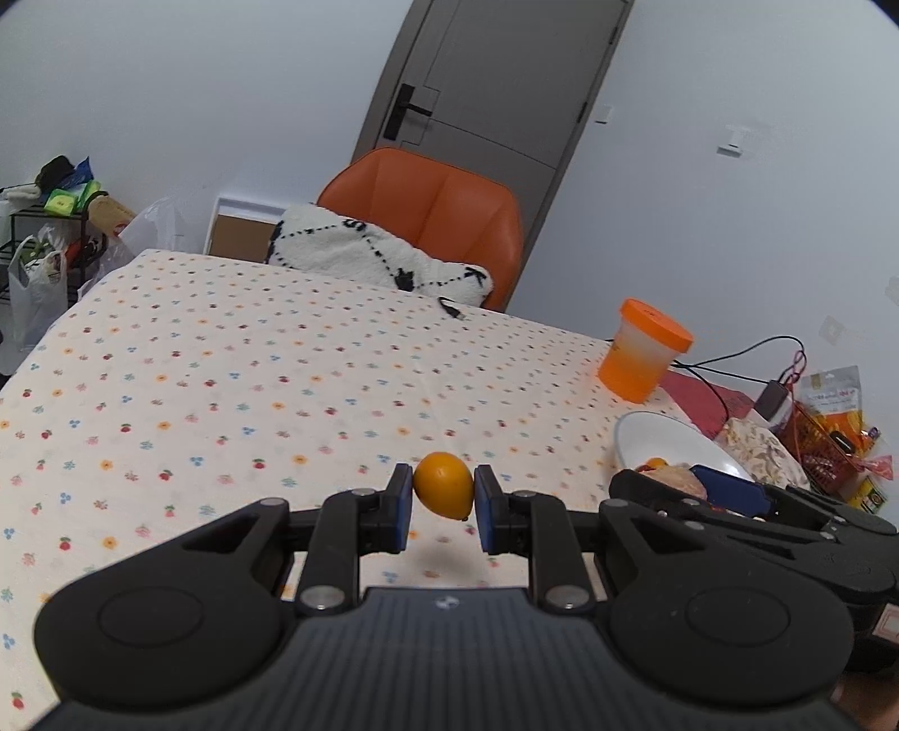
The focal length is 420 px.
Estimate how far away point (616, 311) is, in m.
1.337
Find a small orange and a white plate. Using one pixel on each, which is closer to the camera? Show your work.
Small orange: at (441, 481), depth ~ 14.5 cm
White plate: at (644, 435), depth ~ 36.6 cm
Comparison: 14.5 < 36.6
Closer: small orange
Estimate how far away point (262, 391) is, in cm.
27.5
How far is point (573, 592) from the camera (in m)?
0.061
